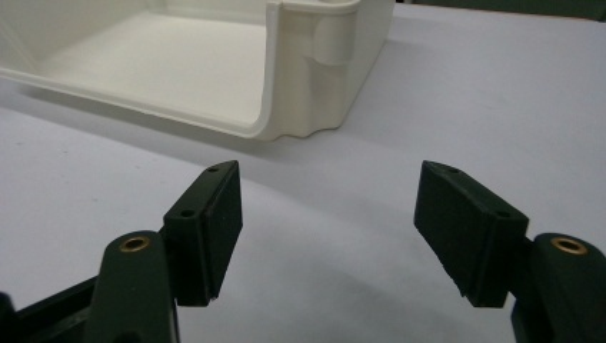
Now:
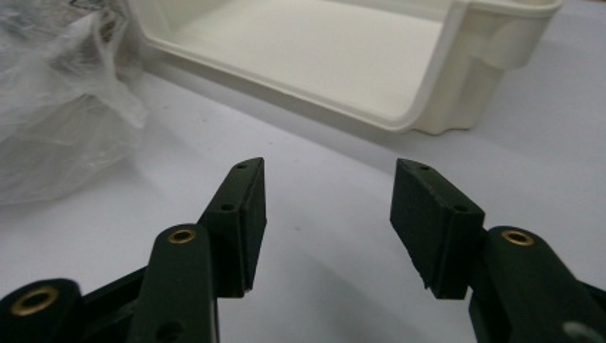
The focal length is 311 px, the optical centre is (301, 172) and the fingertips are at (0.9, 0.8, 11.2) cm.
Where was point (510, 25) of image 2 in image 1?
[322, 22]
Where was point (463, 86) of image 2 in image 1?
[311, 86]
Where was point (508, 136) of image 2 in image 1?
[373, 131]
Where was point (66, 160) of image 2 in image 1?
out of view
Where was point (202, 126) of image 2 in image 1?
[61, 158]
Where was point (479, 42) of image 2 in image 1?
[306, 42]
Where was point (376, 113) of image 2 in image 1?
[233, 122]
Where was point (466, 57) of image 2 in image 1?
[301, 58]
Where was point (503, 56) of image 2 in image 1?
[327, 53]
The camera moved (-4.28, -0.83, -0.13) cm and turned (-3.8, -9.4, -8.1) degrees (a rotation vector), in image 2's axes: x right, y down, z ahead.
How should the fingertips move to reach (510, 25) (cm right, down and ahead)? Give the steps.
Same point in image 1: (322, 22)
Lens distortion: small
Corrected for the turn = (322, 22) rotated by (3.8, 9.4, 8.1) degrees = (400, -1)
Shift in x = 400 - 510 = -110 px
Pixels from centre = 400 - 301 = 99 px
Depth = (focal length * move right - pixels from centre * move ahead) / shift = (311 * (-4.28) - 99 * (-0.13)) / (-110) = (-1331.08 - (-12.87)) / (-110) = -1318.21 / (-110) = 12.0 cm
Right of the camera: about 8.2 cm
Down from the camera: about -5.8 cm
Offset = (right, down, depth) - fingertips = (8.2, -5.8, 12.0) - (0.9, 0.8, 11.2) = (7.3, -6.6, 0.8) cm
Would closing now pinch that exact spot? no
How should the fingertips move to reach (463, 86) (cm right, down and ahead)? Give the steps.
Same point in image 1: (311, 86)
Lens distortion: small
Corrected for the turn = (311, 86) rotated by (3.8, 9.4, 8.1) degrees = (378, 67)
Shift in x = 378 - 463 = -85 px
Pixels from centre = 378 - 301 = 77 px
Depth = (focal length * move right - pixels from centre * move ahead) / shift = (311 * (-4.28) - 77 * (-0.13)) / (-85) = (-1331.08 - (-10.01)) / (-85) = -1321.07 / (-85) = 15.5 cm
Right of the camera = (x - centre x) * depth / focal length = (463 - 301) * 15.5 / 311 = 8.1 cm
Down from the camera = (y - centre y) * depth / focal length = (86 - 172) * 15.5 / 311 = -4.3 cm
Offset = (right, down, depth) - fingertips = (8.1, -4.3, 15.5) - (0.9, 0.8, 11.2) = (7.2, -5.1, 4.3) cm
Would closing now pinch that exact spot? no
